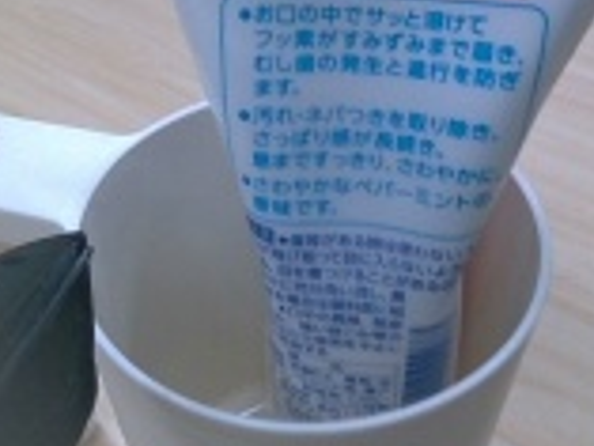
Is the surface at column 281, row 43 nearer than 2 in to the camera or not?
No.

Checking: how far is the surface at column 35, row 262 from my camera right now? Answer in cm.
8.9

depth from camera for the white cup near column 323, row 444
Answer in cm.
10.8

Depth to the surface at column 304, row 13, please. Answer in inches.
4.0

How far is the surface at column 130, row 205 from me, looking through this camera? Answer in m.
0.148

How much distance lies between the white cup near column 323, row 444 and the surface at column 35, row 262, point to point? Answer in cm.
4.5

